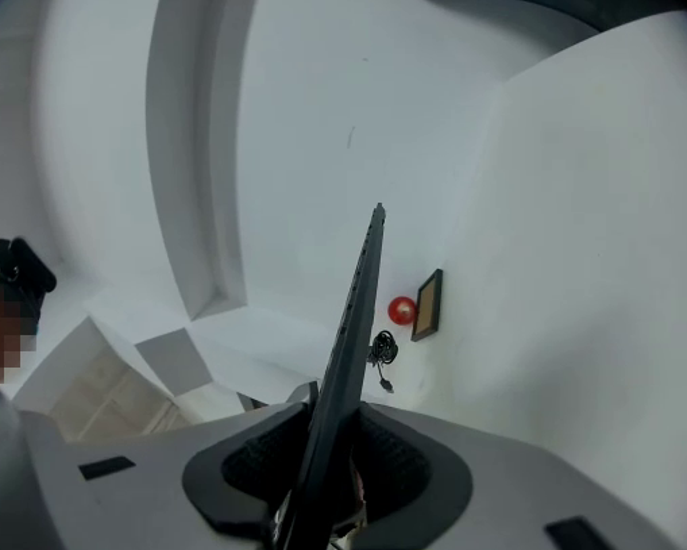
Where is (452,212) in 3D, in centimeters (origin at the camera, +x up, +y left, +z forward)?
(14.4, -24.7, 43.6)

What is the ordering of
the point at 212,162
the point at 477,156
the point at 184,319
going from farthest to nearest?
the point at 184,319
the point at 212,162
the point at 477,156

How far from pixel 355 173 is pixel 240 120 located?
1.039 ft

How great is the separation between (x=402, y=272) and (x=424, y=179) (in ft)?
0.756

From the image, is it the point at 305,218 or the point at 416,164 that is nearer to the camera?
the point at 416,164

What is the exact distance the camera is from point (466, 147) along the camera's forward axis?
1.212 feet

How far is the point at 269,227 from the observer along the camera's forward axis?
0.544 meters

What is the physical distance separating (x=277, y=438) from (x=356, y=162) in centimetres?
48.6

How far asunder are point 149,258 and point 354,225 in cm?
67.7

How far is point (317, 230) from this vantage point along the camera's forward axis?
1.719ft

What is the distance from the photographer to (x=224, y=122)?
0.418 meters

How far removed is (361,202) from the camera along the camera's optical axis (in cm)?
47.2

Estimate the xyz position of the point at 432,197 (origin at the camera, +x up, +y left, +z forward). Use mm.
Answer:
(174, -199, 435)

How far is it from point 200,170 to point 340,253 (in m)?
0.479

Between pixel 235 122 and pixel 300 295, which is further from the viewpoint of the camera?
pixel 300 295

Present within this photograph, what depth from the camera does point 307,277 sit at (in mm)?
600

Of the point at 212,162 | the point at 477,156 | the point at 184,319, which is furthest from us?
the point at 184,319

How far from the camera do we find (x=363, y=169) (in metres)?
0.436

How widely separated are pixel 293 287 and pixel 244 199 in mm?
296

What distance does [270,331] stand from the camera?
2.170 feet

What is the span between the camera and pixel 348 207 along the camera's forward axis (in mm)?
482

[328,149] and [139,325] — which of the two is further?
[139,325]

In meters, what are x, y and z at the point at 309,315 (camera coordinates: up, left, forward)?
(-0.136, 0.114, 0.672)
